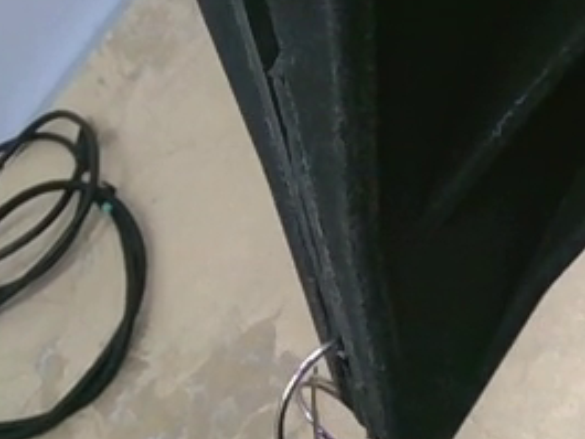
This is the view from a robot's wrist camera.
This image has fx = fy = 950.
- What's the depth to the surface at (201, 318), in cm?
- 51.7 cm
- Can you measure the surface at (561, 199) to the surface at (515, 426), in cm?
- 30.0 cm
- Identify whichever of the surface at (561, 199) and the surface at (87, 389) lies farther from the camera.
- the surface at (87, 389)
